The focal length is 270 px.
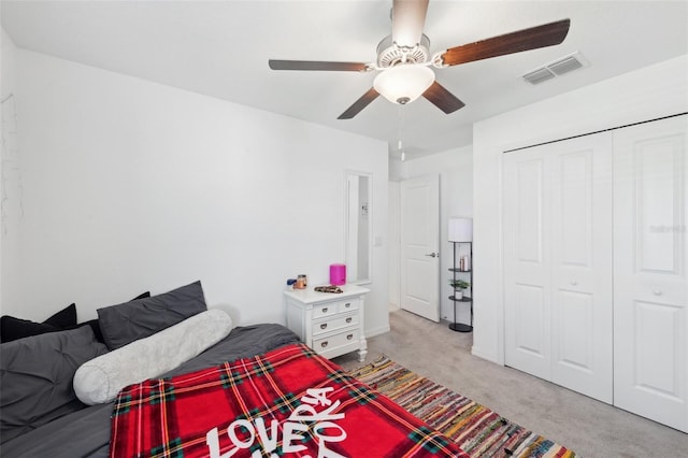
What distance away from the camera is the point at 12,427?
108cm

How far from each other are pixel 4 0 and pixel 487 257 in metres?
3.85

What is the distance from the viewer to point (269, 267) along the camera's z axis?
8.93 feet

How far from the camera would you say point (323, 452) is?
97cm

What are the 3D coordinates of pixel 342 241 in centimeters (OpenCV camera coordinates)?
(-2, 15, 326)

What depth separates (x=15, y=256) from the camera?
5.42ft

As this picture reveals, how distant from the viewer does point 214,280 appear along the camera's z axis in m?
2.40

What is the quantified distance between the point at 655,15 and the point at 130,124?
3372 millimetres

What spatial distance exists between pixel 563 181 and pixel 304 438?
2.77 m

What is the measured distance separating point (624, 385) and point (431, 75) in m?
2.69

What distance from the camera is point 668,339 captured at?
189 centimetres

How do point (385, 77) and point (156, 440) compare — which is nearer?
point (156, 440)

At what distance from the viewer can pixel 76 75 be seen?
1.87 meters

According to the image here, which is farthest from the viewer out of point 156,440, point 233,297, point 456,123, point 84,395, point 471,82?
point 456,123

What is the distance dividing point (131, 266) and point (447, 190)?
153 inches

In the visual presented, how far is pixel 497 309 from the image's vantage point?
279cm

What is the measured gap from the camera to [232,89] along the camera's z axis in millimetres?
2268

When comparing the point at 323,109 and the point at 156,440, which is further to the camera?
the point at 323,109

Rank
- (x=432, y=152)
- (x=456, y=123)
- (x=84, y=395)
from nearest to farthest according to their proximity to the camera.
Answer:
(x=84, y=395) < (x=456, y=123) < (x=432, y=152)

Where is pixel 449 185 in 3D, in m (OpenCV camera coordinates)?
(1.60, -0.66, 4.07)

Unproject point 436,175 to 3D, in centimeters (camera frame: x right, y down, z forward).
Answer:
(140, -80, 406)

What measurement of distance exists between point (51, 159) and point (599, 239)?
161 inches

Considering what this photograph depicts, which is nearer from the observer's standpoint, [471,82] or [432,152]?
[471,82]
